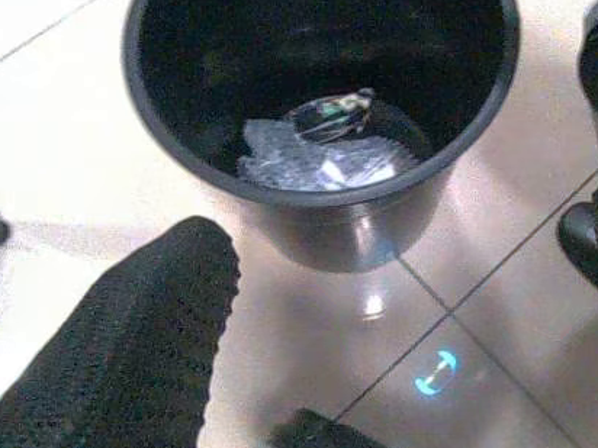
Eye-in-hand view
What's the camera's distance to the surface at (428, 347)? About 53.7 cm from the camera.
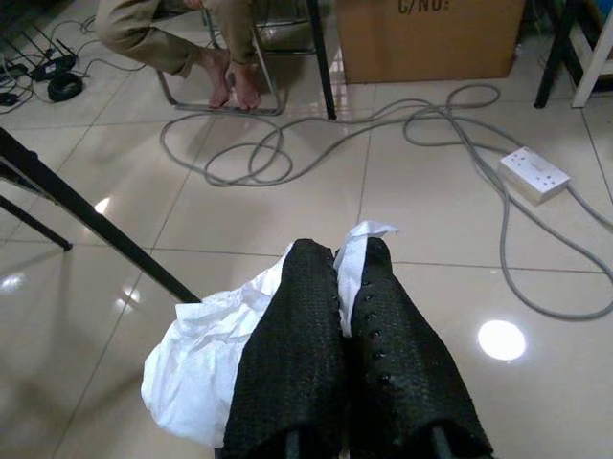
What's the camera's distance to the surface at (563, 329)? About 69.1 cm from the camera.
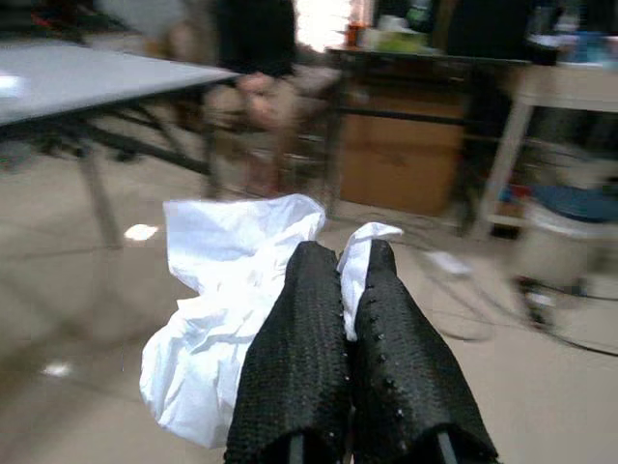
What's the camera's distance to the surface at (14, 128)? About 59.8 cm from the camera.
